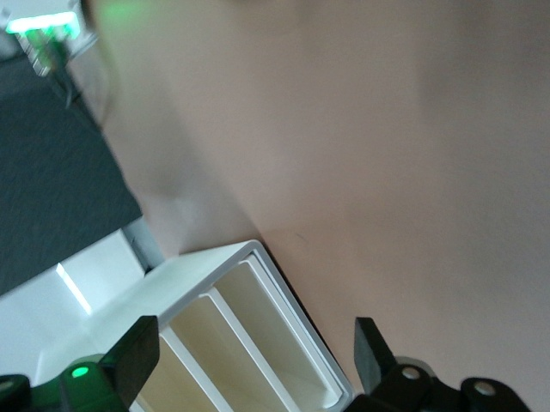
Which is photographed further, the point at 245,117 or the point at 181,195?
the point at 181,195

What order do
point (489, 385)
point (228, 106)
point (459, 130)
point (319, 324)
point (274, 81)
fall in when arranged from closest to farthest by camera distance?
point (489, 385), point (459, 130), point (274, 81), point (228, 106), point (319, 324)

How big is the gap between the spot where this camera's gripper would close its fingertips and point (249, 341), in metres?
0.268

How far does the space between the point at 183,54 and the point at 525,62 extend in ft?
0.997

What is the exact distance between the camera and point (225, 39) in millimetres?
296

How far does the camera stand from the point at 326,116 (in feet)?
0.866

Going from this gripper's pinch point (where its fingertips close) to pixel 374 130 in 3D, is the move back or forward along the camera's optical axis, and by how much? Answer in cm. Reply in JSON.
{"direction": "forward", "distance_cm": 7.7}

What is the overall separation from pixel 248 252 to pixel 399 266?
7.93 inches

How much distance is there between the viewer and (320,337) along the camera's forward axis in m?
0.470

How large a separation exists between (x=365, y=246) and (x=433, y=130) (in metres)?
0.131

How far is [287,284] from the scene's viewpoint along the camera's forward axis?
45.5 cm

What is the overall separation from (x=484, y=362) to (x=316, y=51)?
0.290 meters

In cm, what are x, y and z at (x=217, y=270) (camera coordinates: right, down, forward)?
(-7.1, 7.2, 39.5)

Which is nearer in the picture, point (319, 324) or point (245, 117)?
point (245, 117)

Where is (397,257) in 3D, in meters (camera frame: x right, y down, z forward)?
(0.104, 0.041, 0.289)

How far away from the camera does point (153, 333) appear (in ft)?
0.474

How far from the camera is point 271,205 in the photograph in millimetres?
383

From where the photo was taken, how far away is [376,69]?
0.712ft

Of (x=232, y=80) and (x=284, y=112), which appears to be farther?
(x=232, y=80)

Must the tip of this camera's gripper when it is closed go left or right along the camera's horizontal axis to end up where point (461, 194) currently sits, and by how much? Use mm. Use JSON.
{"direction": "right", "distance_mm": 133}

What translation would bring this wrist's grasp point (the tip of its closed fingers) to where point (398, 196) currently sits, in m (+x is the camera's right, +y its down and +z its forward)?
(0.103, -0.072, 0.093)

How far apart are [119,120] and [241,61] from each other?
35.6 centimetres

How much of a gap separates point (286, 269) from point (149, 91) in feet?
0.978

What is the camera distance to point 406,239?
27.3cm

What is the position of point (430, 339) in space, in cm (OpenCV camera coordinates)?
(14.5, 12.3, 31.3)

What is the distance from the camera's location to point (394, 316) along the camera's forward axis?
33.3cm

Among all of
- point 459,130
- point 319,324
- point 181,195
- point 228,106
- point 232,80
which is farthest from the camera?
point 181,195
